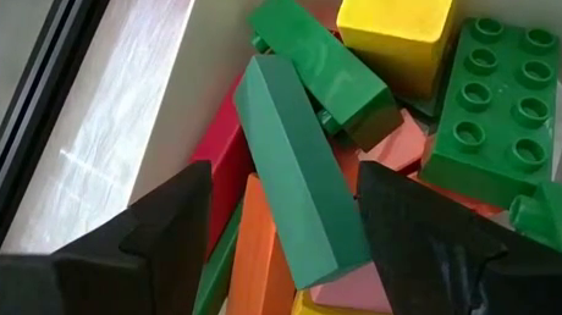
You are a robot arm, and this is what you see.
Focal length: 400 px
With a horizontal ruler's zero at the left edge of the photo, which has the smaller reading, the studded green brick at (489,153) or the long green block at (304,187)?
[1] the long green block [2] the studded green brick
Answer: 1
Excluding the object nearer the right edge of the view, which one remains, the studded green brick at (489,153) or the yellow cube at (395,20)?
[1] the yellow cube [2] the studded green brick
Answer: 1
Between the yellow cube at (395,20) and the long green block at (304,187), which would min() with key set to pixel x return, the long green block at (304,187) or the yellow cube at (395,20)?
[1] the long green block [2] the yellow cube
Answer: 1
